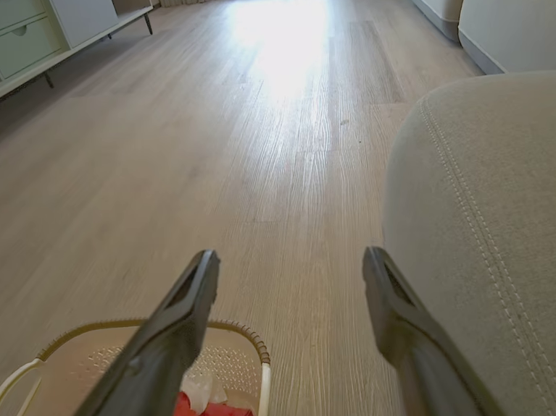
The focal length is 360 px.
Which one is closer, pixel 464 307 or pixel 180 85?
pixel 464 307

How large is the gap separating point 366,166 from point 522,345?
0.767 metres

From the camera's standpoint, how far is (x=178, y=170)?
1.044 m

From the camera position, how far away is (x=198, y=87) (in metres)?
1.562

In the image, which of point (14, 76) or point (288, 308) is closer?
point (288, 308)

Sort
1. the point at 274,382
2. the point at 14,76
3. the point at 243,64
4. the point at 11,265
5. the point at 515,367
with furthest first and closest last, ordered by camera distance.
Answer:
the point at 243,64 → the point at 14,76 → the point at 11,265 → the point at 274,382 → the point at 515,367

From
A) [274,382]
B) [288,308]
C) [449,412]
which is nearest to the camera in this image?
[449,412]

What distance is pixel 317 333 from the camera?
0.586m

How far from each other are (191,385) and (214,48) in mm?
1905

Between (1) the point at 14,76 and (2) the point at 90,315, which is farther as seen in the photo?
(1) the point at 14,76

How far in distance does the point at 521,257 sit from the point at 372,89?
3.936 ft

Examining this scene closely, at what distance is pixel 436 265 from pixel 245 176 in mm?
714

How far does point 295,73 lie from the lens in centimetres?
153.7

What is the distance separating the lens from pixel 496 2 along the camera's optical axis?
1.083 m

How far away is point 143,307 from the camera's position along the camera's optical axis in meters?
0.674

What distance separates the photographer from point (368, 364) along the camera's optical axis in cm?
53.9

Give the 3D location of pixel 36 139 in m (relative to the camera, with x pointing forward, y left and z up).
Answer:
(1.358, 0.904, 0.254)

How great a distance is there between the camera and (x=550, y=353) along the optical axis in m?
0.185

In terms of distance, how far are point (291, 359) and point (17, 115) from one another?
1.705 meters

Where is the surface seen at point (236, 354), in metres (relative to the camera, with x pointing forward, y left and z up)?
(0.426, 0.048, -0.172)

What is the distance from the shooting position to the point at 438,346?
73 mm

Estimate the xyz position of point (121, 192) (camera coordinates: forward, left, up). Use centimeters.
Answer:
(99.0, 42.5, 4.0)

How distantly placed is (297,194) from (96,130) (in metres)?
0.897
